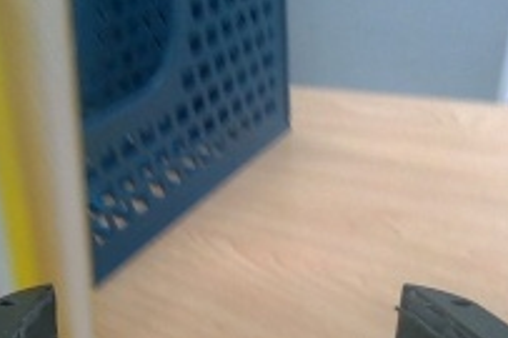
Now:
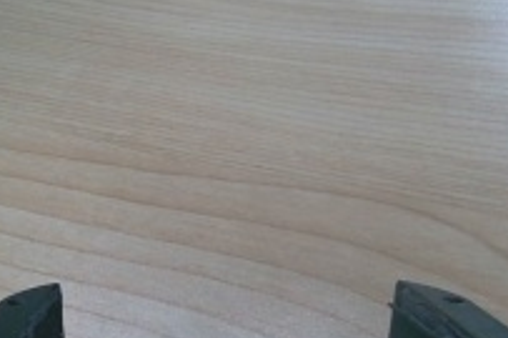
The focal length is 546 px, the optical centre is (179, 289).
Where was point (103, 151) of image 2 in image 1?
out of view
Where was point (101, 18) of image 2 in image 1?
[306, 305]
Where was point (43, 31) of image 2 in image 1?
[260, 303]
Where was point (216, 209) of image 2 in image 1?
out of view
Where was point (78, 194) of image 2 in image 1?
out of view
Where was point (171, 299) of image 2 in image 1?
out of view
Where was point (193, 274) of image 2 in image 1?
out of view
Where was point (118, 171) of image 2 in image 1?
out of view
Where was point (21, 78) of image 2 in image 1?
out of view
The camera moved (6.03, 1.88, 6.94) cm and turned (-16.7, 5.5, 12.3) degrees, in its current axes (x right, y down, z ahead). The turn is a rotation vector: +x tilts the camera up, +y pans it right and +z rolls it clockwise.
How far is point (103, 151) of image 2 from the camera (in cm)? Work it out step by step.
Same point in image 1: out of view, so can't triangulate
Depth ≈ 16.5 cm
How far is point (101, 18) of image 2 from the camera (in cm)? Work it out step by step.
Same point in image 1: (306, 305)
Lens distortion: small
Corrected for the turn = (306, 305) rotated by (16.7, -5.5, -12.3) degrees = (239, 122)
Shift in x = 239 - 101 = 138 px
Pixels from centre = 239 - 179 = 60 px
Depth = (focal length * move right - pixels from centre * move ahead) / shift = (546 * 6.03 - 60 * 6.94) / 138 = (3292.38 - 416.4) / 138 = 2875.98 / 138 = 20.8 cm
